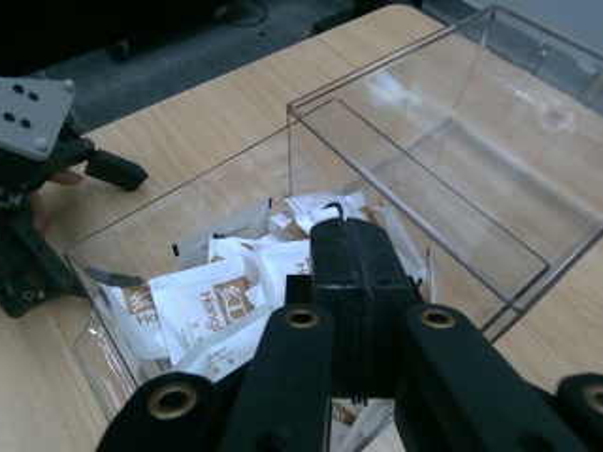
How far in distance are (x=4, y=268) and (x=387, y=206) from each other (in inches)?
7.90

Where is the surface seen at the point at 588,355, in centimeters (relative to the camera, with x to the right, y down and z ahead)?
(18.3, 8.2, 25.6)

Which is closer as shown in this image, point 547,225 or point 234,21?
point 547,225

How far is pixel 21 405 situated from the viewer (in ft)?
0.795

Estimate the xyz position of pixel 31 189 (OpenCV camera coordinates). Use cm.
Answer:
(-17.8, -2.4, 27.1)

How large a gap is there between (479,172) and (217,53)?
3.911 feet

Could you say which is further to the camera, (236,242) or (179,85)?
(179,85)

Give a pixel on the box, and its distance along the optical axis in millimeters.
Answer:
(492, 161), 351 millimeters

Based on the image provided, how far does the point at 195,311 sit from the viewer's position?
0.205 metres

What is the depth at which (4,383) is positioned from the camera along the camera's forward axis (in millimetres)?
250

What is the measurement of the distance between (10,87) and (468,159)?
325 millimetres

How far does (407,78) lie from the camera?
0.281 meters

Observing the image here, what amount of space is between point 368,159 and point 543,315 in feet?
0.541

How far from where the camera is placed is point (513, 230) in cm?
30.9

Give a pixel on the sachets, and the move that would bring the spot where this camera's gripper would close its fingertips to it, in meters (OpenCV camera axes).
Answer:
(200,306), offset (-0.061, 0.034, 0.095)

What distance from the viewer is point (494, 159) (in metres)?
0.351

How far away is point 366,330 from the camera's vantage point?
0.080m

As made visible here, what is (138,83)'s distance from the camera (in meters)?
1.244

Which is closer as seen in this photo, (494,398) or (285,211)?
(494,398)
